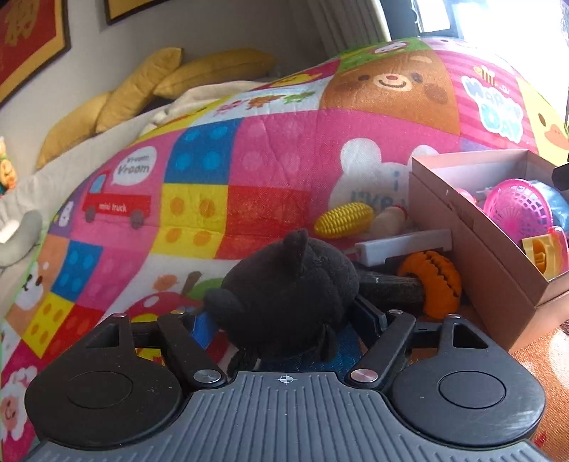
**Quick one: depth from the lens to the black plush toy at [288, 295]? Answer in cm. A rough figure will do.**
12 centimeters

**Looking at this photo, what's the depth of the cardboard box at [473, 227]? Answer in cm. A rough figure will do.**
15 centimeters

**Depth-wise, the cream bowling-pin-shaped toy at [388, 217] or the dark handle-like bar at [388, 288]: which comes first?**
The dark handle-like bar

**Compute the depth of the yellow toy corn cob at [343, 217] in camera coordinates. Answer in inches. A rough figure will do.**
10 inches

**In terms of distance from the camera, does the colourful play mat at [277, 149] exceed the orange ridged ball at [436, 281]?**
Yep

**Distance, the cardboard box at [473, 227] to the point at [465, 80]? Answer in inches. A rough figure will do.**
12 inches

